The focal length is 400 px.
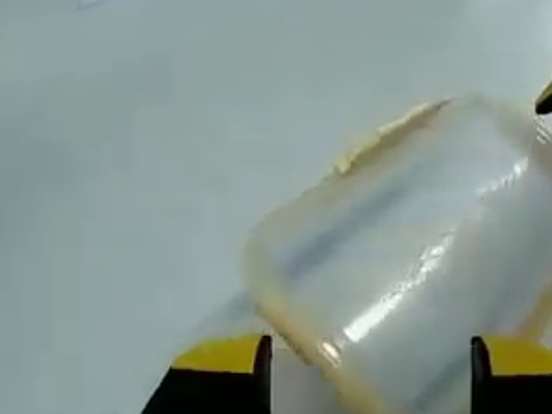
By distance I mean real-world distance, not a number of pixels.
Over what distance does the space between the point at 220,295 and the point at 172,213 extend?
5.9 cm

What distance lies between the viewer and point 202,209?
238 millimetres

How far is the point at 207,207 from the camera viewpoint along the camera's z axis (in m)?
0.238

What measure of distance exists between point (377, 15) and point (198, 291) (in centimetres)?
31.7

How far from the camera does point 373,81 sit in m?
0.304

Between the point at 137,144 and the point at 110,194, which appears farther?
the point at 137,144

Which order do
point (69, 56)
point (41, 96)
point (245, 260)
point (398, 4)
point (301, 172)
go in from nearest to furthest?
point (245, 260) → point (301, 172) → point (41, 96) → point (69, 56) → point (398, 4)

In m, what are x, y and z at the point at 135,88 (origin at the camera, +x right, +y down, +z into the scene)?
(-0.115, -0.087, 0.288)

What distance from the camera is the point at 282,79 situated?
0.983 feet

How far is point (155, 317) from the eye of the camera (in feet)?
0.666

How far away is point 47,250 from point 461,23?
44.5 centimetres

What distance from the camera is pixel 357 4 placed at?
1.206 feet

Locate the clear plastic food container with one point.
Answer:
[418,254]

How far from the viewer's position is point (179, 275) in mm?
216

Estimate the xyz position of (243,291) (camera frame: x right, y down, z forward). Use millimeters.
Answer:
(-19, 46, 213)

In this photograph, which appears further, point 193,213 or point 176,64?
point 176,64

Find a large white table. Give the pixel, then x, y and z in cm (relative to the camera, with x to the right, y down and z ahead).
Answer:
[64, 142], at (-16.0, -4.0, 26.0)

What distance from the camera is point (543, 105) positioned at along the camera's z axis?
184 millimetres

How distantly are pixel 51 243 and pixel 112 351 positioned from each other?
0.079 m
